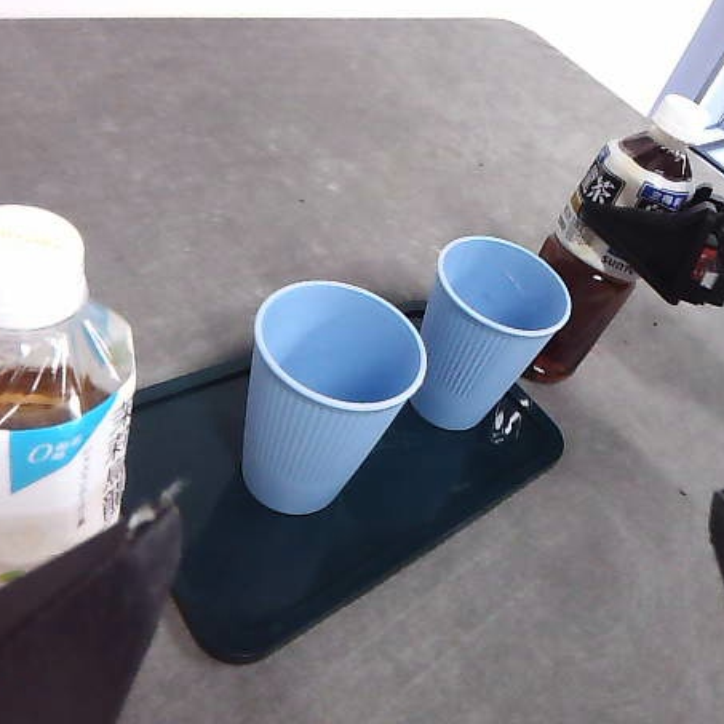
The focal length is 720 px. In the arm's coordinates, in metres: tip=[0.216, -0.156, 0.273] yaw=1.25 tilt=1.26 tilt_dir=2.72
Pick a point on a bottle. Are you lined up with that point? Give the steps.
Bottle: at (31, 371)
Going straight down, the gripper lands: below the image
Error right in the image ≈ -0.099 m
Error up in the image ≈ 0.069 m
Image right, in the arm's axes = (cos(yaw), sin(yaw)) = (cos(1.25), sin(1.25)) = (0.315, 0.949)
Image up, in the arm's axes = (-sin(yaw), cos(yaw)) = (-0.949, 0.315)
Move = error right * image right + error up * image up = -0.099 * (0.315, 0.949) + 0.069 * (-0.949, 0.315) = (-0.097, -0.072) m
New position = tip + move = (0.216, -0.156) + (-0.097, -0.072) = (0.119, -0.228) m
Length of the move = sqrt((-0.097)^2 + (-0.072)^2) = 0.121 m
Lined up (within 0.02 m)? 0.121 >= 0.02, so no
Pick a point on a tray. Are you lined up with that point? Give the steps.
Tray: at (262, 572)
Going straight down, the gripper lands: below the image
Error right in the image ≈ -0.026 m
Error up in the image ≈ 0.135 m
Image right, in the arm's axes = (cos(yaw), sin(yaw)) = (cos(1.25), sin(1.25)) = (0.315, 0.949)
Image up, in the arm's axes = (-sin(yaw), cos(yaw)) = (-0.949, 0.315)
Move = error right * image right + error up * image up = -0.026 * (0.315, 0.949) + 0.135 * (-0.949, 0.315) = (-0.136, 0.018) m
New position = tip + move = (0.216, -0.156) + (-0.136, 0.018) = (0.080, -0.138) m
Length of the move = sqrt((-0.136)^2 + 0.018^2) = 0.137 m
Lined up (within 0.02 m)? 0.137 >= 0.02, so no
